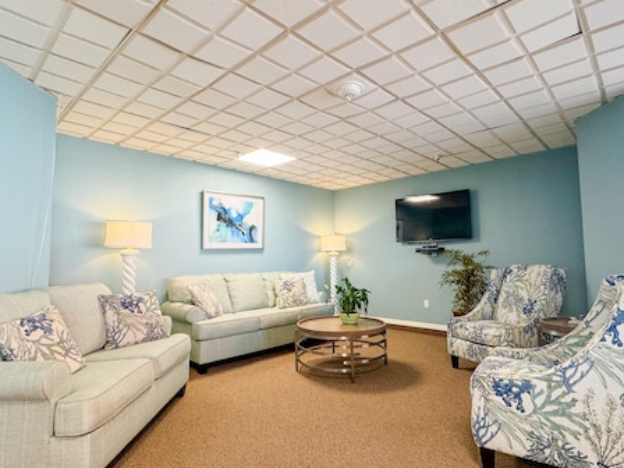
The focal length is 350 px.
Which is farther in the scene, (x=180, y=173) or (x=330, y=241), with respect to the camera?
(x=330, y=241)

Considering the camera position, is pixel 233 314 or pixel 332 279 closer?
pixel 233 314

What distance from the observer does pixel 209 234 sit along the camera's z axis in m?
4.73

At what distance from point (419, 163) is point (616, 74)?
246 centimetres

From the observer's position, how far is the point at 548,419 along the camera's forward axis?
5.19 feet

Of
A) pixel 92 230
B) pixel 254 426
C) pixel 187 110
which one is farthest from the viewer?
pixel 92 230

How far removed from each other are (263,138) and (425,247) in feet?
9.85

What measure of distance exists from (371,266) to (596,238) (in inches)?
132

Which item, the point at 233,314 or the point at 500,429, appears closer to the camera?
the point at 500,429

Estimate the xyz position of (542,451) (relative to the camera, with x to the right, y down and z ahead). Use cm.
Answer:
(108, 102, 162)

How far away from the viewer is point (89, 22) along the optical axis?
1.93 meters

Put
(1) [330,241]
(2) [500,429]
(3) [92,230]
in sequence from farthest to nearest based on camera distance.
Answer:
1. (1) [330,241]
2. (3) [92,230]
3. (2) [500,429]

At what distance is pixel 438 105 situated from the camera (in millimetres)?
2941

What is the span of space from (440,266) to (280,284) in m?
2.39

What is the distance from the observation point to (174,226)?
4.43 metres

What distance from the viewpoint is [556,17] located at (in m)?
1.84

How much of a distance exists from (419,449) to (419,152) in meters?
3.27

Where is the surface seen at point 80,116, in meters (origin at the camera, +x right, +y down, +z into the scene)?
(-2.06, -1.05, 3.18)

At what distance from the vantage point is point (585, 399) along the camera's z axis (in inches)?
59.8

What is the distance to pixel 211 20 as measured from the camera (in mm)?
1894

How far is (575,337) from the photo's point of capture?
1.94 meters

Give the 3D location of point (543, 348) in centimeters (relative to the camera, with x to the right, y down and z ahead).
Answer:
(143, 71, 213)

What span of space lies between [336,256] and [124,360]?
428cm
